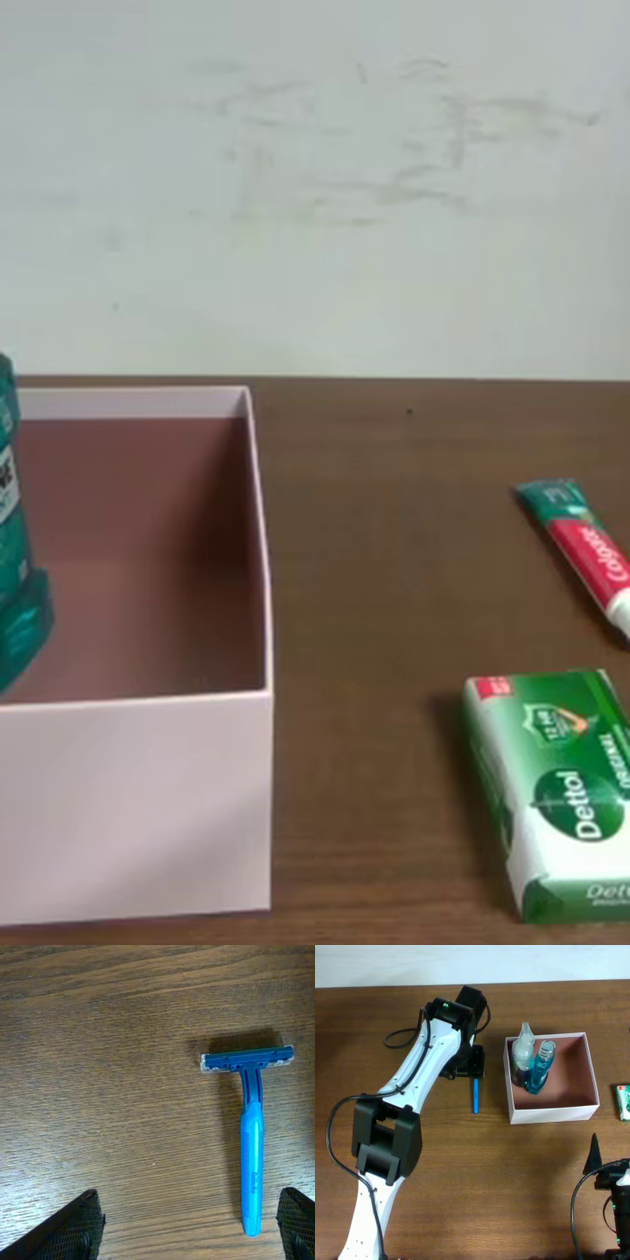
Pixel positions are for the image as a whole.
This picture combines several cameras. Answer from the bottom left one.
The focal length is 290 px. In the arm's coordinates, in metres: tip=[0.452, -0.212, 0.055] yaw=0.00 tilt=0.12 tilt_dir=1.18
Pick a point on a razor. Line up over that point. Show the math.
Razor: at (250, 1163)
Going straight down, the gripper lands at: (185, 1127)
Gap right in the picture ≈ 0.033 m
Gap up in the picture ≈ -0.014 m
Picture right, in the arm's axes = (cos(yaw), sin(yaw)) = (cos(0.00), sin(0.00)) = (1.000, 0.000)
Picture up, in the arm's axes = (-sin(yaw), cos(yaw)) = (0.000, 1.000)
Move = gap right × picture right + gap up × picture up = 0.033 × (1.000, 0.000) + (-0.014) × (0.000, 1.000) = (0.033, -0.014) m
Target = tip + move = (0.452, -0.212) + (0.033, -0.014) = (0.485, -0.226) m
Length of the move = √(0.033² + (-0.014)²) = 0.036 m
Lined up to begin with (within 0.02 m)? 0.036 ≥ 0.02, so no
